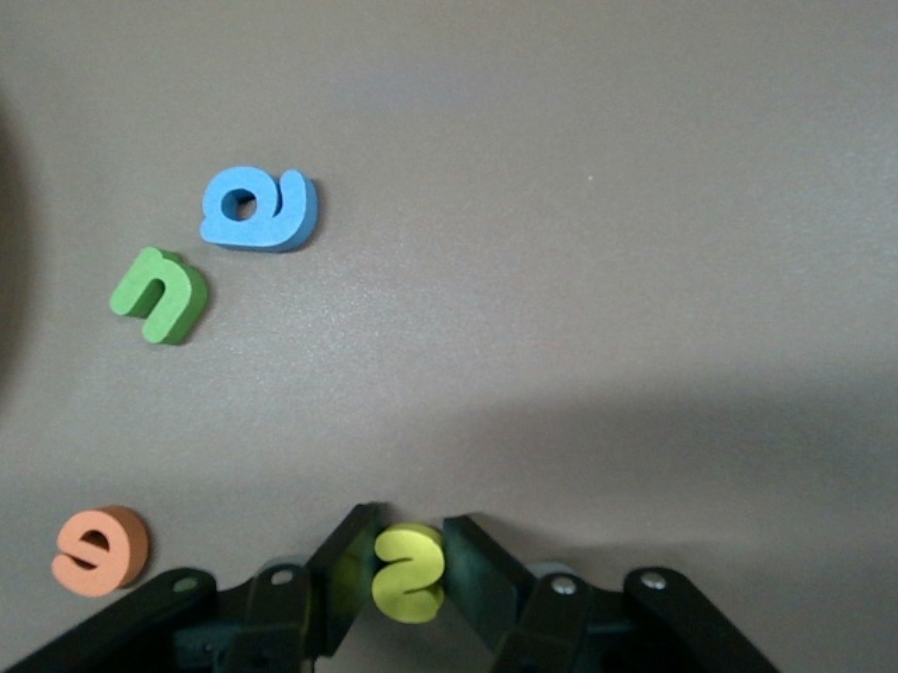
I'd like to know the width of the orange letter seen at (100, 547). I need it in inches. 1.1 inches
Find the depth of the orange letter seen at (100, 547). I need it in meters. 0.163 meters
